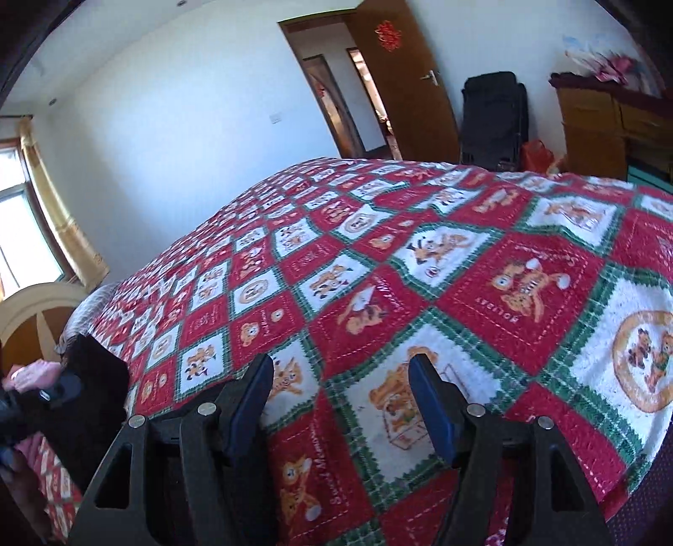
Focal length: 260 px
Prompt: At what distance from the camera does the brown door @ [404, 84] appear? A rough figure will do. Say it as you would aloud.
Response: One thousand eight hundred twenty-nine millimetres

Prompt: What is the distance between the camera and pixel [132, 313]? A rough figure will do. Say it as you would aloud.
Response: Five hundred seventy-seven millimetres

Prompt: From where this photo was taken, how far away is pixel [211, 272]? A rough figure will do. Say it as you would aloud.
Response: Four hundred ninety-five millimetres

Prompt: Pixel [499, 150] — depth? A rough figure will do. Say it as you would aloud.
Response: One thousand three hundred thirty-five millimetres

Prompt: Depth of pixel [306, 184] minus depth of pixel [285, 371]? A rough figure will do. Say it as you would aloud.
Response: Five hundred sixty-seven millimetres

